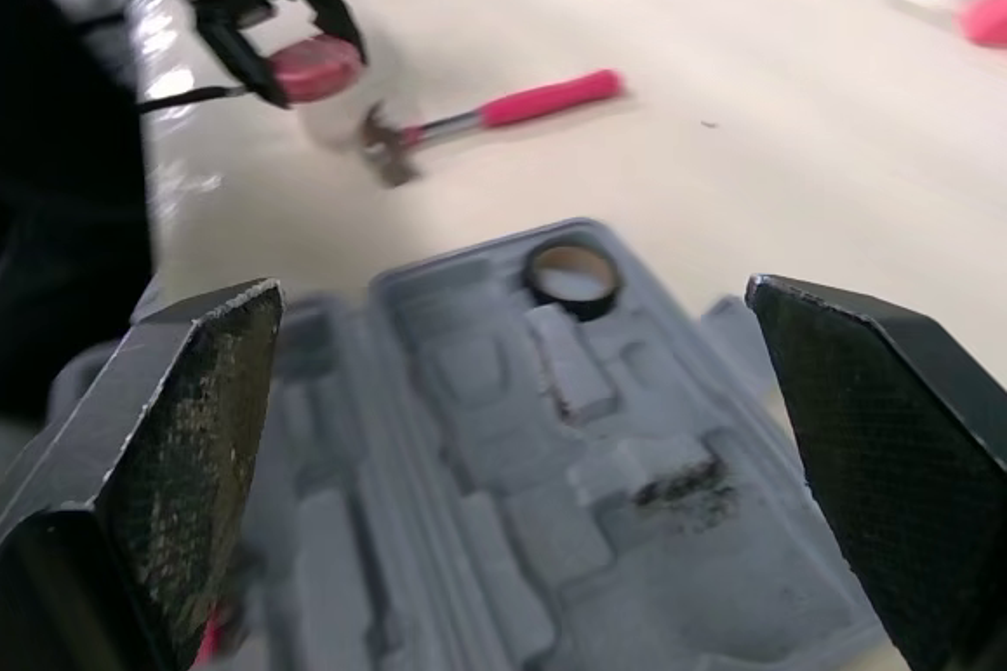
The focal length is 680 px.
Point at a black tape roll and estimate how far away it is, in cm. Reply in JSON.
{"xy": [573, 275], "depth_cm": 30.2}
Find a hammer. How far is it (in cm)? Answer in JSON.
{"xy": [386, 145], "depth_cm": 40.5}
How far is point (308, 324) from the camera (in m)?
0.29
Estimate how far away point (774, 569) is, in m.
0.21
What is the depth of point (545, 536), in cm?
22.0
